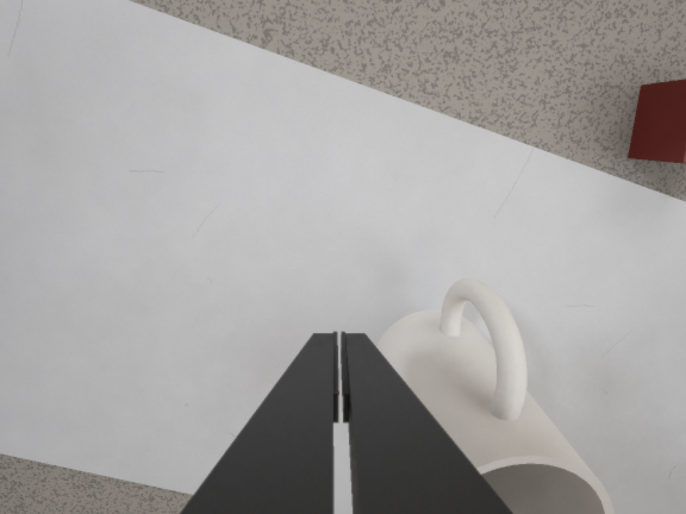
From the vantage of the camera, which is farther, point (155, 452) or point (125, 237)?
point (155, 452)

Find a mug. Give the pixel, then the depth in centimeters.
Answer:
[498, 425], 14.9 centimeters

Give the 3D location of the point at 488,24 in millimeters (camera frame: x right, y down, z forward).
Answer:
(69, -110, 206)

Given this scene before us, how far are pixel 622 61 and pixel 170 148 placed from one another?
226mm

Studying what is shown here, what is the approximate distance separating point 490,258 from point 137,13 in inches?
8.27

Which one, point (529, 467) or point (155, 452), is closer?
point (529, 467)

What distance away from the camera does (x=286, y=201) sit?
0.728 ft

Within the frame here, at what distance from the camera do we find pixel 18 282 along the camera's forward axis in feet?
0.74

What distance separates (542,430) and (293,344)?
137mm

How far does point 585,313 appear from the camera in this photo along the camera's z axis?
250 millimetres

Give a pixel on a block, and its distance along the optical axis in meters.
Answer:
(678, 121), 0.196 meters

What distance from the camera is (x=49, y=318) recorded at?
23.2 cm

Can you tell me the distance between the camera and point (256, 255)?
9.02 inches

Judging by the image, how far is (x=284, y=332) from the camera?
24.3cm

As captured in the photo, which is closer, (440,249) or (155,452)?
(440,249)

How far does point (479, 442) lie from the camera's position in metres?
0.14

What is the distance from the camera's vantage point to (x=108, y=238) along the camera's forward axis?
0.22m

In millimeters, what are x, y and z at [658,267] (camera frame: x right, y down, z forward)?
(177, 6, 245)

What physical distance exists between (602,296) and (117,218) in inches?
10.57
